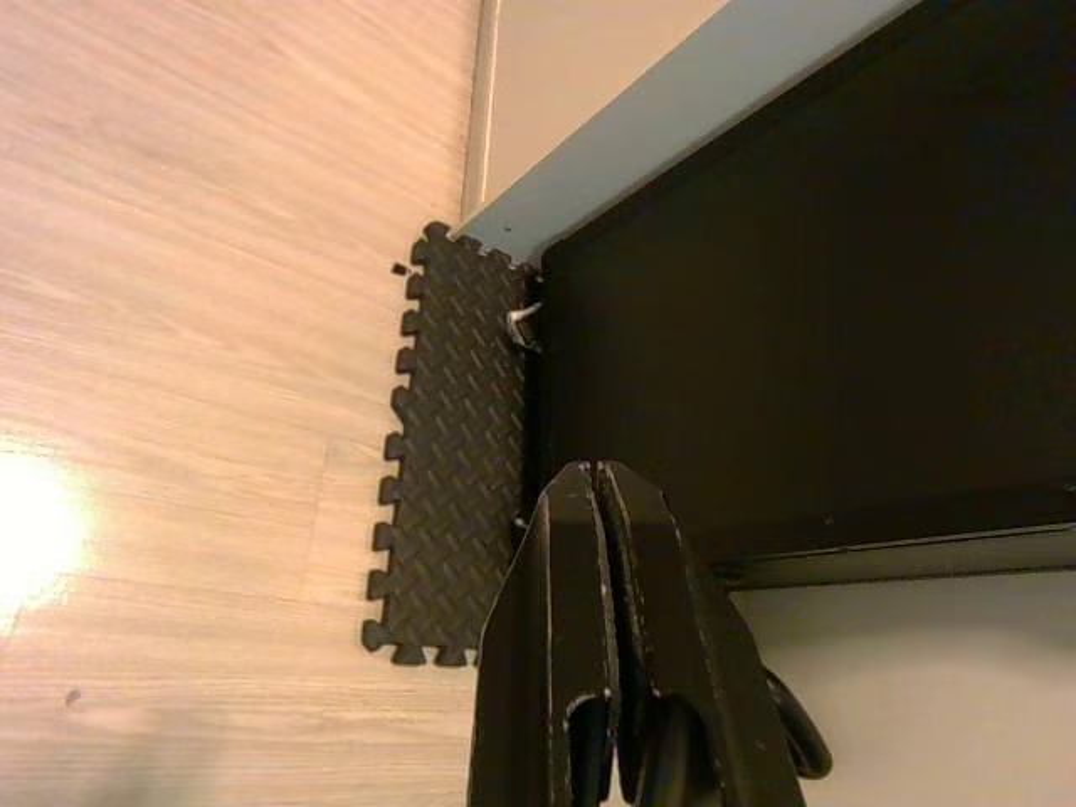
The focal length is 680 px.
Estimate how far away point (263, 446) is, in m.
0.737
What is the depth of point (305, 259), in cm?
83.0
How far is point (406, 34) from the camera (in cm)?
103.8
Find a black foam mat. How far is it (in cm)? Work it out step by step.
Pixel: (453, 469)
Opposite edges: (433, 661), (470, 239)
Size in pixels = sqrt((470 - 433)**2 + (661 - 239)**2) = 424 px
Physical size ~ 56.5 cm
Distance from the camera = focal length * physical size / size in pixels = 680 * 56.5 / 424 = 90.6 cm
